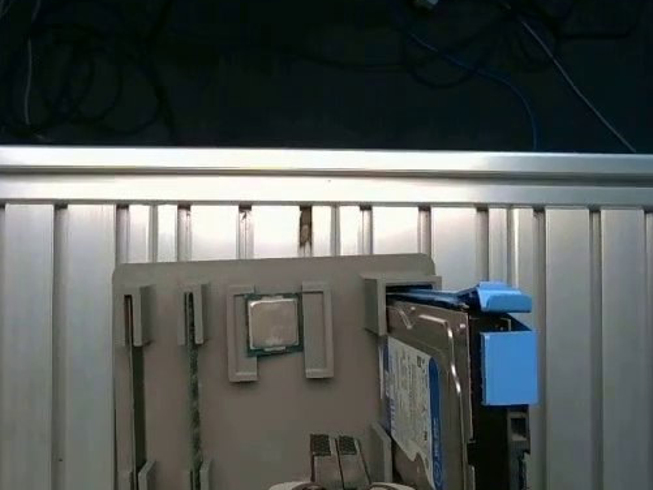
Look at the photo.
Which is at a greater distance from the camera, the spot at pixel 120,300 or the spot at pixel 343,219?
spot at pixel 343,219

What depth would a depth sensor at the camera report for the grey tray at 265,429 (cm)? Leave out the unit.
32.3

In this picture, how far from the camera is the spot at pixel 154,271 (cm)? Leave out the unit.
32.3

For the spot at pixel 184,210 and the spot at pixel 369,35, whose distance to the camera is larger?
spot at pixel 369,35

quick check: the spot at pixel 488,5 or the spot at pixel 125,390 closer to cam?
spot at pixel 125,390

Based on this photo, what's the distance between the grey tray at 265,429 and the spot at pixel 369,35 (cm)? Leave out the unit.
108.9

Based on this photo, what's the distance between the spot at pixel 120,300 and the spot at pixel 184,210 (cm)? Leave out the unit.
7.4

